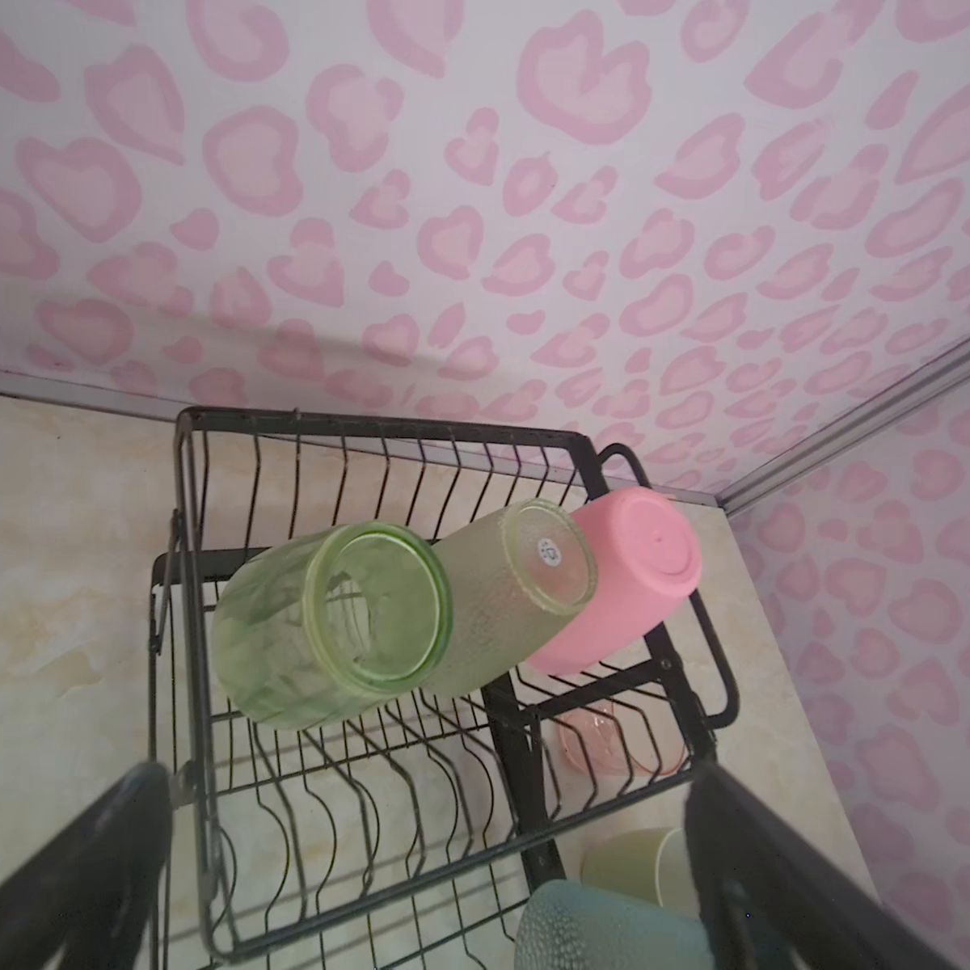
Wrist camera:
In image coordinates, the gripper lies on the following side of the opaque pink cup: left.
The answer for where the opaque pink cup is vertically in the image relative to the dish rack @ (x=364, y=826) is up.
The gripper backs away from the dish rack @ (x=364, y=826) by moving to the right.
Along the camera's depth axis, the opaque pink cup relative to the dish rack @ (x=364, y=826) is closer.
